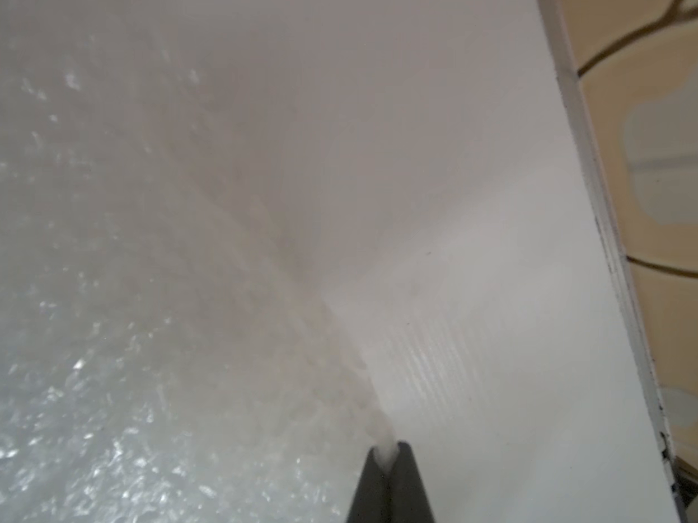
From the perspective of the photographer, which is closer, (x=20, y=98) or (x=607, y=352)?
(x=20, y=98)

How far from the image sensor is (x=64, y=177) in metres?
0.12

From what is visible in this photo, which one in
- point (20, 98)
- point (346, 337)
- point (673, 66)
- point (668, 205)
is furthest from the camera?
point (668, 205)

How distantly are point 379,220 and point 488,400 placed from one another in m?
0.10

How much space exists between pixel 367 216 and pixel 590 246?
5.17 inches

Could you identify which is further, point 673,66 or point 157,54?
point 673,66

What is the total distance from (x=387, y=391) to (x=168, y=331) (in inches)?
3.54

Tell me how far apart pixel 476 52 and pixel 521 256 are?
3.73 inches

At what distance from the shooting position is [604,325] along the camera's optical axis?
0.671 ft

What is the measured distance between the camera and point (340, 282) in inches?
6.11

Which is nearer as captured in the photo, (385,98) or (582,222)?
(385,98)

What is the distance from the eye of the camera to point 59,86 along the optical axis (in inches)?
4.65

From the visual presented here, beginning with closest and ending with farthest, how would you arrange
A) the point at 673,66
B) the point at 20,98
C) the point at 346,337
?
the point at 20,98 → the point at 346,337 → the point at 673,66

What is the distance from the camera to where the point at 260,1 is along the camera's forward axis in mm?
140

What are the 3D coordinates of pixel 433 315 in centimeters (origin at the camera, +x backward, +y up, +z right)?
(-17.1, -2.3, 4.0)

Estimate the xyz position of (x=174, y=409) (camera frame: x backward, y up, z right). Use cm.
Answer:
(-13.2, -4.6, -5.7)

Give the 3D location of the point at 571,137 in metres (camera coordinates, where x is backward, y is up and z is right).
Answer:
(-0.188, 0.061, 0.118)

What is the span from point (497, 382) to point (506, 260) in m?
0.06

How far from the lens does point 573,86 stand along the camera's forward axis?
223 mm

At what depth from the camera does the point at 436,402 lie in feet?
0.57

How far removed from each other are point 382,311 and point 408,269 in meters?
0.02

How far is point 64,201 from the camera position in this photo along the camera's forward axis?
11.8 centimetres

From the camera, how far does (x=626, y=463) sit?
219mm
